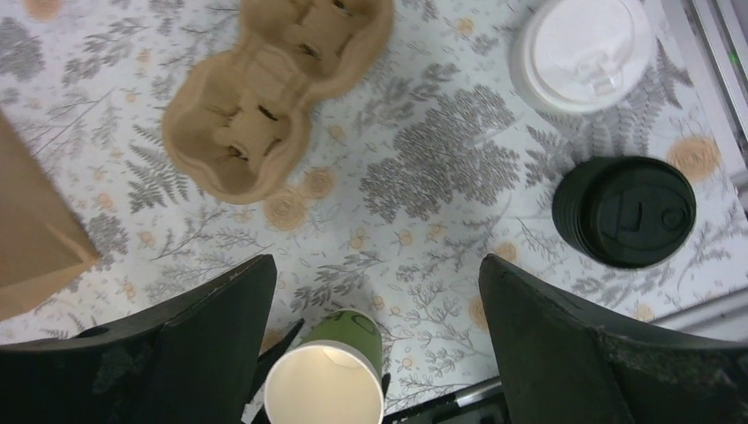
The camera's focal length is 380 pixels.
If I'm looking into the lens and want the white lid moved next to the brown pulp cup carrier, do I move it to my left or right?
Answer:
Right.
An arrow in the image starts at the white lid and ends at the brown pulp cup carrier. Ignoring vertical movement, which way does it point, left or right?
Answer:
Left.
